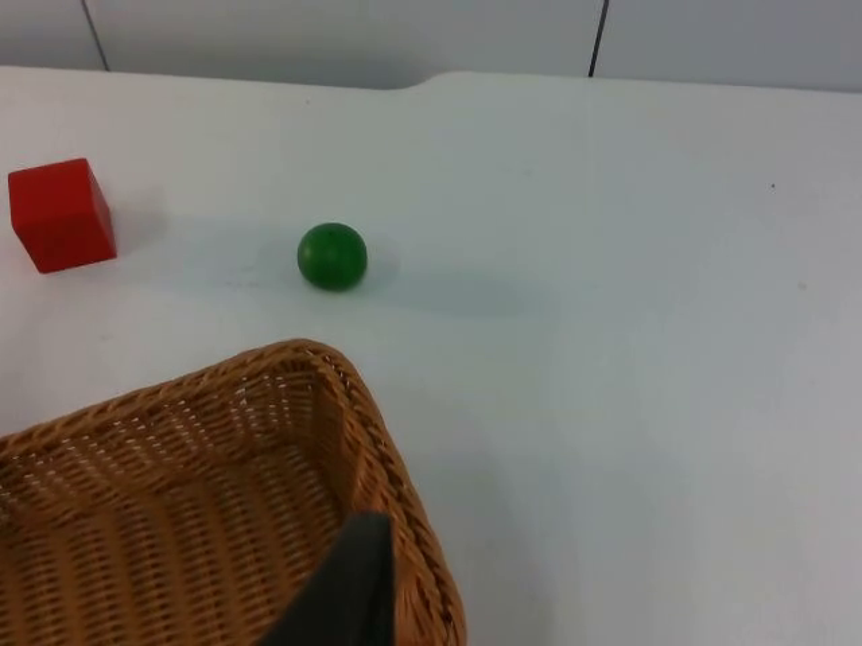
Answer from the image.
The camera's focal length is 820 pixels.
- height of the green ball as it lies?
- 3.9 cm
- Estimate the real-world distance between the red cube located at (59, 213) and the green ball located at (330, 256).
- 16.7 cm
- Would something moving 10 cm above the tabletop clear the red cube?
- yes
